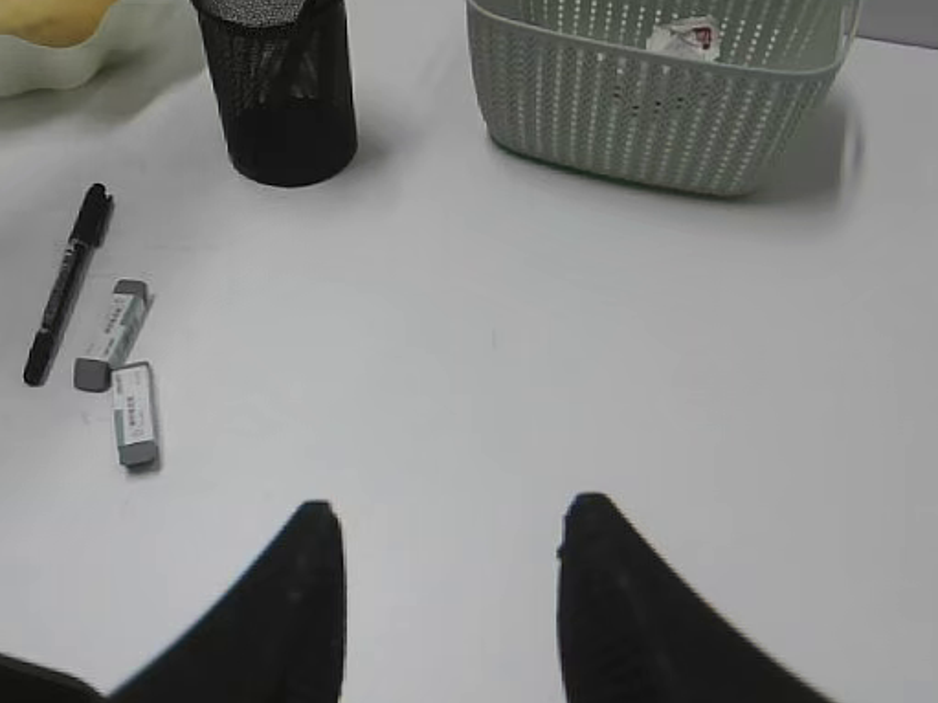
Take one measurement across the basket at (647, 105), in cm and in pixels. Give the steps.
True size ≈ 18.5 cm
Edges: (474, 87), (830, 87)
Apparent size = 830 − 474 = 356 px
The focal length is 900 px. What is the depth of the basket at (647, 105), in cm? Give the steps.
Distance from the camera = focal length × true size / apparent size = 900 × 18.5 / 356 = 46.8 cm
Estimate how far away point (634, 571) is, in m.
0.097
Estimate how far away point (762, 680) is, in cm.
7.8
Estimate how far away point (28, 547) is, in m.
0.367
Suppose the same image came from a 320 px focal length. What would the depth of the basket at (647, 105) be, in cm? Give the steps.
Distance from the camera = focal length × true size / apparent size = 320 × 18.5 / 356 = 16.6 cm
